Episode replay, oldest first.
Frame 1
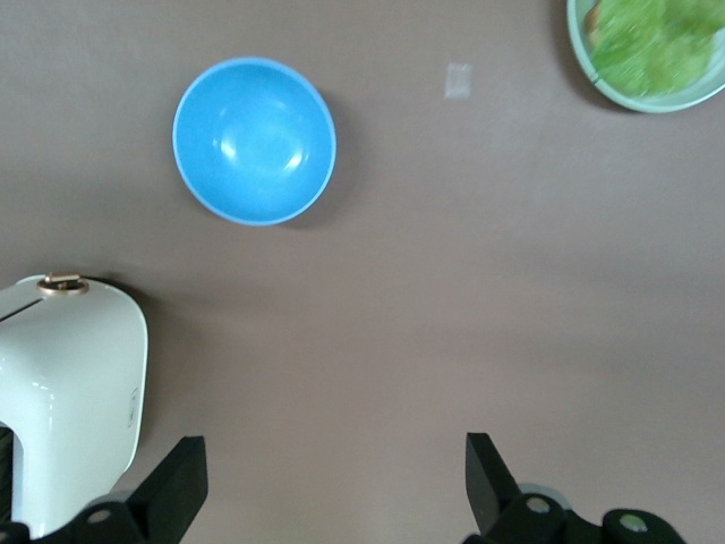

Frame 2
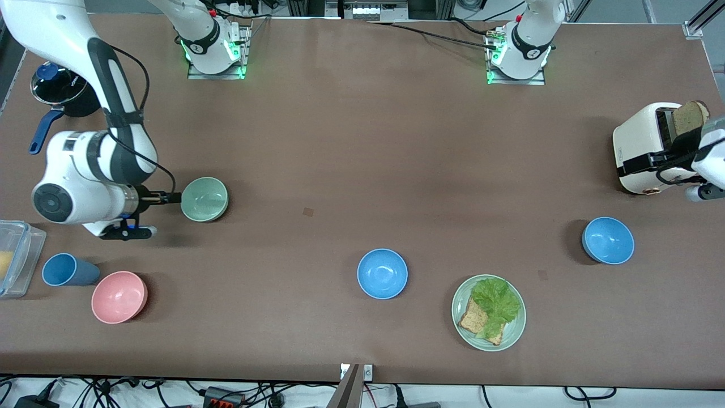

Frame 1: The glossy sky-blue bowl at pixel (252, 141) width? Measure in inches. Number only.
5.3
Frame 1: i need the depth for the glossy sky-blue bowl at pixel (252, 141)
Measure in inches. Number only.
16.0
